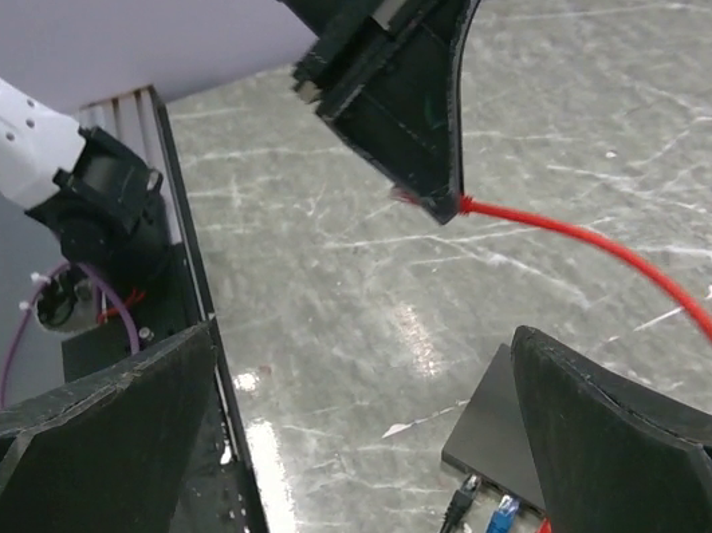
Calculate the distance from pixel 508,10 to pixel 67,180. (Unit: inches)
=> 23.5 inches
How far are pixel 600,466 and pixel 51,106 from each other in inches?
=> 30.4 inches
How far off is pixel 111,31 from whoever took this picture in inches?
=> 25.1 inches
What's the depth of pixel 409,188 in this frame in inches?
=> 10.6 inches
